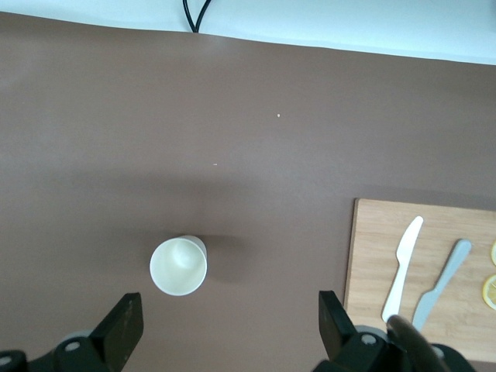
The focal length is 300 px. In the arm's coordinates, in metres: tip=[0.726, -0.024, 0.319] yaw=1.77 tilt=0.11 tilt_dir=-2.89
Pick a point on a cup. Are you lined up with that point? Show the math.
Cup: pixel (178, 263)
Spot straight below the gripper: (242, 224)
Offset right in the picture ≈ -0.103 m
Offset up in the picture ≈ -0.060 m
Picture right, in the arm's axes = (cos(yaw), sin(yaw)) = (cos(1.77), sin(1.77)) = (-0.198, 0.980)
Picture up, in the arm's axes = (-sin(yaw), cos(yaw)) = (-0.980, -0.198)
Move = offset right × picture right + offset up × picture up = -0.103 × (-0.198, 0.980) + (-0.060) × (-0.980, -0.198) = (0.079, -0.089) m
New position = tip + move = (0.726, -0.024) + (0.079, -0.089) = (0.805, -0.113) m
Length of the move = √(0.079² + (-0.089)²) = 0.119 m
Lined up (within 0.02 m)? 0.119 ≥ 0.02, so no
